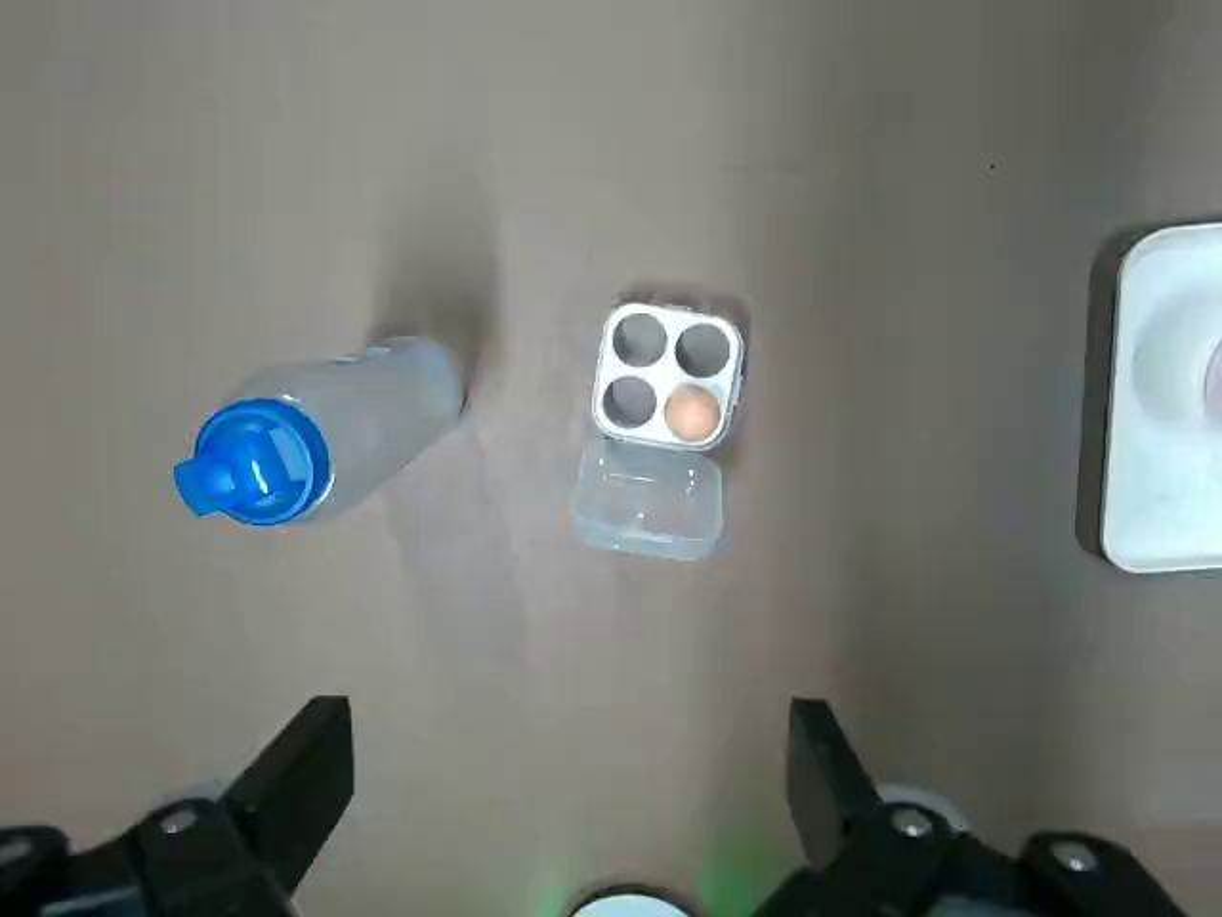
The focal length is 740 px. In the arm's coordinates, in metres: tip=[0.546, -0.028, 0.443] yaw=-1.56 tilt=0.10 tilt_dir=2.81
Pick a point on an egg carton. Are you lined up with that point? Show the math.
Egg carton: at (659, 348)
Going straight down, the gripper lands at: (631, 411)
Gap right in the image ~ 0.022 m
Gap up in the image ~ 0.048 m
Image right, in the arm's axes = (cos(yaw), sin(yaw)) = (cos(-1.56), sin(-1.56)) = (0.011, -1.000)
Image up, in the arm's axes = (-sin(yaw), cos(yaw)) = (1.000, 0.011)
Move = gap right * image right + gap up * image up = 0.022 * (0.011, -1.000) + 0.048 * (1.000, 0.011) = (0.048, -0.021) m
New position = tip + move = (0.546, -0.028) + (0.048, -0.021) = (0.594, -0.049) m
Distance to move = sqrt(0.048**2 + (-0.021)**2) = 0.052 m
Lined up (within 0.02 m)? 0.052 >= 0.02, so no
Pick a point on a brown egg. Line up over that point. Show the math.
Brown egg: at (694, 411)
Going straight down, the gripper lands at: (631, 411)
Gap right in the image ~ 0.046 m
Gap up in the image ~ 0.005 m
Image right, in the arm's axes = (cos(yaw), sin(yaw)) = (cos(-1.56), sin(-1.56)) = (0.011, -1.000)
Image up, in the arm's axes = (-sin(yaw), cos(yaw)) = (1.000, 0.011)
Move = gap right * image right + gap up * image up = 0.046 * (0.011, -1.000) + 0.005 * (1.000, 0.011) = (0.006, -0.046) m
New position = tip + move = (0.546, -0.028) + (0.006, -0.046) = (0.552, -0.074) m
Distance to move = sqrt(0.006**2 + (-0.046)**2) = 0.046 m
Lined up already (within 0.02 m)? 0.046 >= 0.02, so no
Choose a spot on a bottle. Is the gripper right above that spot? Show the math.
Bottle: at (308, 438)
Going straight down, the gripper lands at: (631, 411)
Gap right in the image ~ -0.153 m
Gap up in the image ~ 0.020 m (as if seen from straight overhead; perspective puts the point's pixel below the landing spot)
Image right, in the arm's axes = (cos(yaw), sin(yaw)) = (cos(-1.56), sin(-1.56)) = (0.011, -1.000)
Image up, in the arm's axes = (-sin(yaw), cos(yaw)) = (1.000, 0.011)
Move = gap right * image right + gap up * image up = -0.153 * (0.011, -1.000) + 0.020 * (1.000, 0.011) = (0.018, 0.153) m
New position = tip + move = (0.546, -0.028) + (0.018, 0.153) = (0.564, 0.125) m
Distance to move = sqrt(0.018**2 + 0.153**2) = 0.154 m
Lined up (within 0.02 m)? 0.154 >= 0.02, so no
